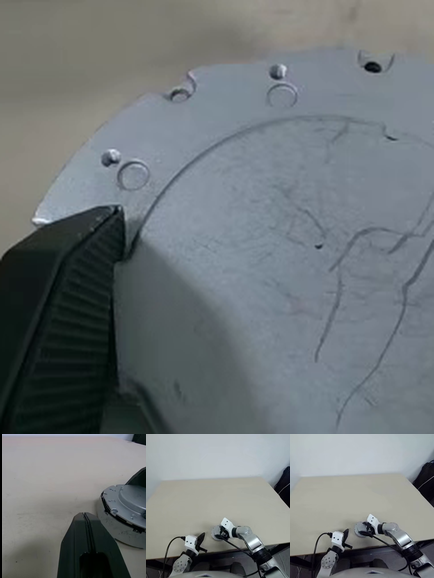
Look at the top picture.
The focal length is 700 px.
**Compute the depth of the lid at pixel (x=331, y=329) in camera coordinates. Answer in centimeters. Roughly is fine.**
Around 9 centimeters.

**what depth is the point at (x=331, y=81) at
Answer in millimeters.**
Around 106 millimeters.

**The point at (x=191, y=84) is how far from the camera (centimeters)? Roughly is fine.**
Around 11 centimeters.

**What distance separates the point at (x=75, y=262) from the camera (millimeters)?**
Around 80 millimeters.

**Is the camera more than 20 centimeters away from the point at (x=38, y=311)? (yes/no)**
No.

